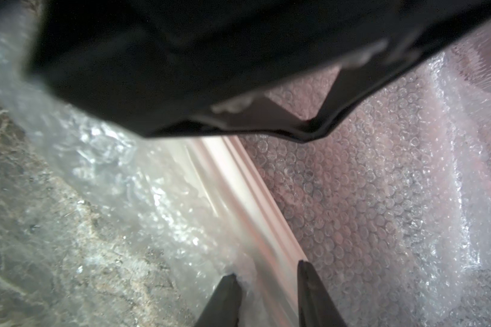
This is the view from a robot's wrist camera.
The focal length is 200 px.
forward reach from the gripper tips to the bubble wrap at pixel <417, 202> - 0.111 m.
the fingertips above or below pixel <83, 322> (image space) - Above.
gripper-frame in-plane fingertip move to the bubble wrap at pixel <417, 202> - Right: 0.158 m, down: 0.046 m.
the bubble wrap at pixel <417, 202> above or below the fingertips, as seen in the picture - Above.
